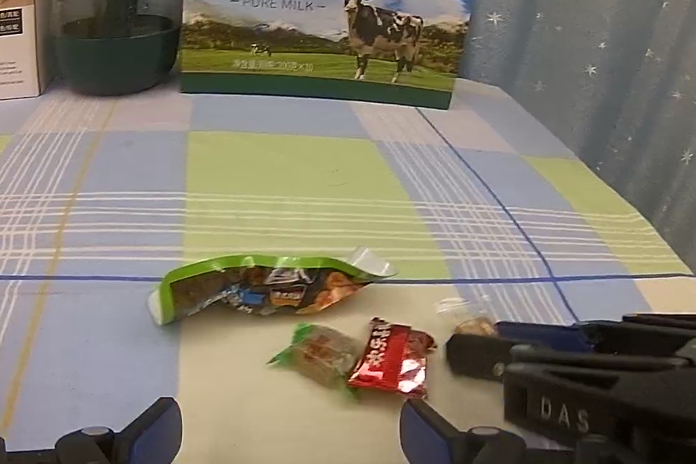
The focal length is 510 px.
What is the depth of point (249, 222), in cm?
29.4
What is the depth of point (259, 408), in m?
0.201
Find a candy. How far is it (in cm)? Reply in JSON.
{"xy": [394, 361], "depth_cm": 21.0}
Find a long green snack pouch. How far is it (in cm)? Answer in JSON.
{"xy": [258, 285], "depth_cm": 22.3}
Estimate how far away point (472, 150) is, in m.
0.416
